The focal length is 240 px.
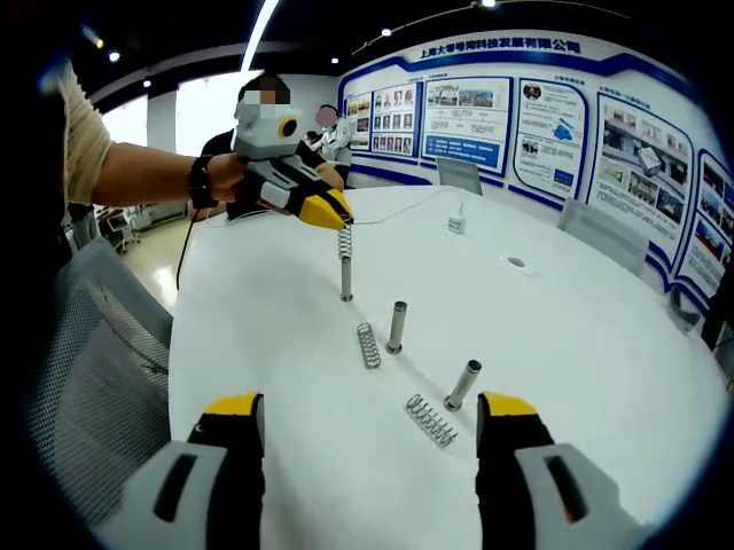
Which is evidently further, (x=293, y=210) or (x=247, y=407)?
(x=293, y=210)

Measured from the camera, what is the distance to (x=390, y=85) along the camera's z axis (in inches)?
101.50

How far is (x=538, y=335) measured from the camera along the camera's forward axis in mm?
258

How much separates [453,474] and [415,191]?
0.97 m

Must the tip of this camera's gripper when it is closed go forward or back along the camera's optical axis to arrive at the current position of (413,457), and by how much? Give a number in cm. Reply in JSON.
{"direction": "forward", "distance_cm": 1.9}

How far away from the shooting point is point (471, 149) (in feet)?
6.72

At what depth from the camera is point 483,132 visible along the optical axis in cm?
184.3

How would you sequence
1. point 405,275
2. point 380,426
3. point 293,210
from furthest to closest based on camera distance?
point 405,275 > point 293,210 > point 380,426

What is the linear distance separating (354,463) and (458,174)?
1.79 meters

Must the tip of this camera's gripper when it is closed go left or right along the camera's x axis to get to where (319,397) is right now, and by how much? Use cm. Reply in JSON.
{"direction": "left", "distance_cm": 4.8}

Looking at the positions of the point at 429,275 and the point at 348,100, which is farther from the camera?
the point at 348,100

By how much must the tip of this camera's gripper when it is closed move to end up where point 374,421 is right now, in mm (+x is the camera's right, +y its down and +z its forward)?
(-1, 50, 47)

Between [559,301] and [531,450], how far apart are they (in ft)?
1.17

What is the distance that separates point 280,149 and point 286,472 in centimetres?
31.6

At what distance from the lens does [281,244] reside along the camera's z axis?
44.9cm

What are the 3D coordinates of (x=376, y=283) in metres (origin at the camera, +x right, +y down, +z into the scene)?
(0.008, 0.001, 0.345)

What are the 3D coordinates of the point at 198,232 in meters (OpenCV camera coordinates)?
(-0.459, -0.137, 0.518)

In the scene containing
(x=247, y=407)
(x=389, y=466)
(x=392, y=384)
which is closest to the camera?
(x=247, y=407)

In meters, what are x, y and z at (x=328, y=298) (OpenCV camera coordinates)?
(-0.055, 0.020, 0.310)

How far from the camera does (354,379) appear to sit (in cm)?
20.8

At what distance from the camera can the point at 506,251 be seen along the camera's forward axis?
478 mm

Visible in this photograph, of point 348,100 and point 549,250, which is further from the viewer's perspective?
point 348,100

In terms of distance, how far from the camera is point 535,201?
168.6 cm

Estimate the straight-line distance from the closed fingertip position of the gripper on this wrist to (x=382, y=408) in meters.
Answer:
0.07

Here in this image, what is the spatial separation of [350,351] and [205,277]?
0.937 ft

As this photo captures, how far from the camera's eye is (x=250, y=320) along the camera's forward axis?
0.27 m

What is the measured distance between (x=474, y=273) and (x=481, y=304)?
90mm
